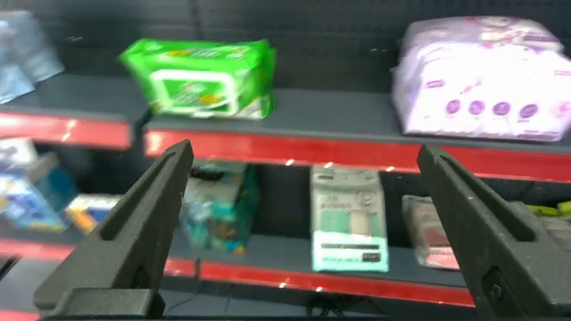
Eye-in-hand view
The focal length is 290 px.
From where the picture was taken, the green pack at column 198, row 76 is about 40cm away.
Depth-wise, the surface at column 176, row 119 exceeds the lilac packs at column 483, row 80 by 8cm.
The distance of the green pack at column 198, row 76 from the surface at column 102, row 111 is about 17cm.
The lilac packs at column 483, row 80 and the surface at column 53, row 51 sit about 73cm from each other.
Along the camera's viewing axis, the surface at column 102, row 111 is 44cm out.
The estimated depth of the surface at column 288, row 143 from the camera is 42cm.
